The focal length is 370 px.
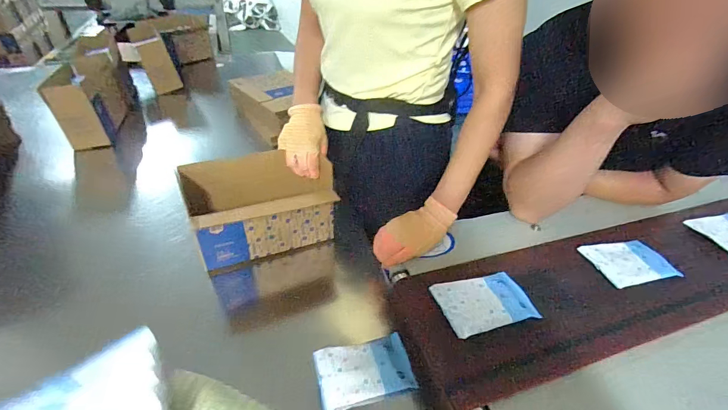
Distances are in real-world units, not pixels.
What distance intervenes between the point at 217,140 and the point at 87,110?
0.319 meters

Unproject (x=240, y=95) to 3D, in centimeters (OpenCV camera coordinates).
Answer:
(-38.5, -34.4, 114.5)

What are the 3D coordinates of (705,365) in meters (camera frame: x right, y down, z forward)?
(0.437, 0.205, 0.467)

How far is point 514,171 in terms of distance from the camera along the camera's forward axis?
65.4 centimetres

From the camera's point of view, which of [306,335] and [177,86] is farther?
[177,86]

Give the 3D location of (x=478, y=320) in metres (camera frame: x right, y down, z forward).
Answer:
(0.150, 0.152, 0.481)

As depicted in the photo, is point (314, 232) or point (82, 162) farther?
point (82, 162)

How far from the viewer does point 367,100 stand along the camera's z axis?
64.0 centimetres

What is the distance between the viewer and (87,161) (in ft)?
3.208

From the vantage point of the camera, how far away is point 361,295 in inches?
30.39

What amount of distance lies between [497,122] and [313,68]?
1.185 feet

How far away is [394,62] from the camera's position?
0.597 metres

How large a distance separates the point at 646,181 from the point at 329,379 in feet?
2.198

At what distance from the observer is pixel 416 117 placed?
662mm

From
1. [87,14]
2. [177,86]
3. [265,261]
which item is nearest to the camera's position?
[265,261]

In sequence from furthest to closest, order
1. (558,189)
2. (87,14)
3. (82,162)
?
(87,14) → (82,162) → (558,189)

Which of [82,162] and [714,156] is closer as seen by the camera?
[714,156]

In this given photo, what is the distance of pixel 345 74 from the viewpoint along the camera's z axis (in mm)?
639

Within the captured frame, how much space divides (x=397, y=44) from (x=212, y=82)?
140.5 centimetres

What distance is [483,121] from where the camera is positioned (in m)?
0.585

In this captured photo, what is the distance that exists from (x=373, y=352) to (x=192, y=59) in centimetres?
159.2

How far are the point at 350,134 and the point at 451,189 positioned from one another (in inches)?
8.20

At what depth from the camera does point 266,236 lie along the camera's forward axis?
0.659 m
